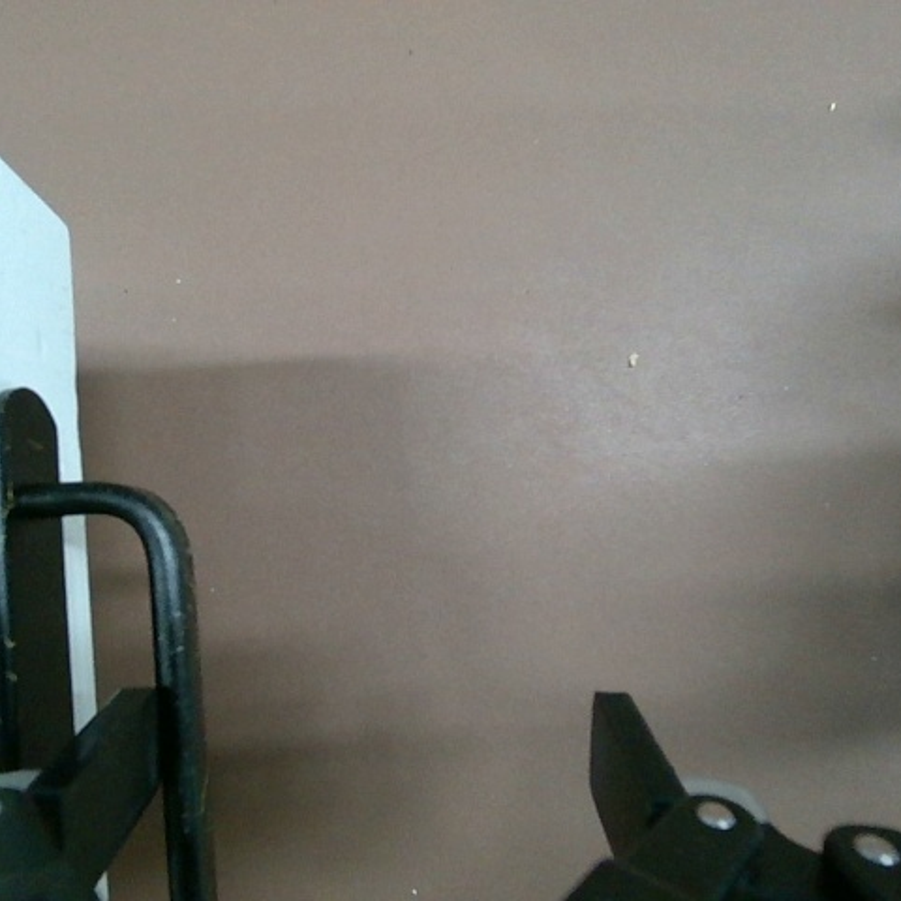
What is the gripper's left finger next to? The left finger is next to a bent black bar that looks like a handle.
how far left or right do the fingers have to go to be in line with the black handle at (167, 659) 4.0 cm left
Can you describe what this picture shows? Two dark gripper fingers reach in over a mostly bare brown surface, with a curved black bar and a white panel at the left edge.
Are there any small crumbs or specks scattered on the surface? Yes, a few tiny pale ones.
